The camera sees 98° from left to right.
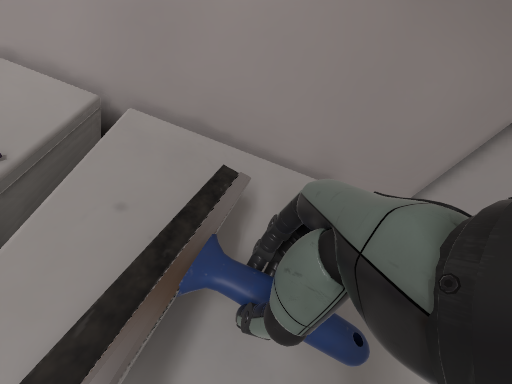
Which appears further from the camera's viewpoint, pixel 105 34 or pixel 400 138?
pixel 400 138

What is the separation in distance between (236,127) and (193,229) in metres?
0.288

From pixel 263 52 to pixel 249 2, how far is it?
0.062m

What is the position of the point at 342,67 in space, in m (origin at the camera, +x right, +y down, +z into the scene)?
(0.139, -0.201, 0.361)

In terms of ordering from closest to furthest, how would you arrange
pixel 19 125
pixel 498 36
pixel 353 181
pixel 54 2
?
pixel 19 125 < pixel 54 2 < pixel 498 36 < pixel 353 181

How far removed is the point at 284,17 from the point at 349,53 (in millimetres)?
114

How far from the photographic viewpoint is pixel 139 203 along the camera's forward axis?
0.257 meters

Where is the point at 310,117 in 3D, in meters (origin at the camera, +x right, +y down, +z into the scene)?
(0.102, -0.139, 0.419)

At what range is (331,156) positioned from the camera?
482mm

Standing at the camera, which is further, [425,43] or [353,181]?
[353,181]

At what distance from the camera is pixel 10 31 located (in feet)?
1.053

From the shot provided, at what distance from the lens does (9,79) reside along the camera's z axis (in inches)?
11.60

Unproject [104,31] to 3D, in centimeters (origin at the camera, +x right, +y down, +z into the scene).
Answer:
(-21.8, -23.1, 32.3)

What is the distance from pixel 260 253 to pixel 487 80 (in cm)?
49.7

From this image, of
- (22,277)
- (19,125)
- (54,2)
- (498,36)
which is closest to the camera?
(22,277)

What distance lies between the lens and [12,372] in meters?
0.140

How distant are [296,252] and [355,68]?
38.0 centimetres

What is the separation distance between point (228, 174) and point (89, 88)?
1.032 feet

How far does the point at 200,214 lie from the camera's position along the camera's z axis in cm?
20.3

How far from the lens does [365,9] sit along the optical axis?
1.018ft

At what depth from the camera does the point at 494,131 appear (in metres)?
0.446

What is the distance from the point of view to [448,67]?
363mm

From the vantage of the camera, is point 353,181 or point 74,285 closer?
point 74,285
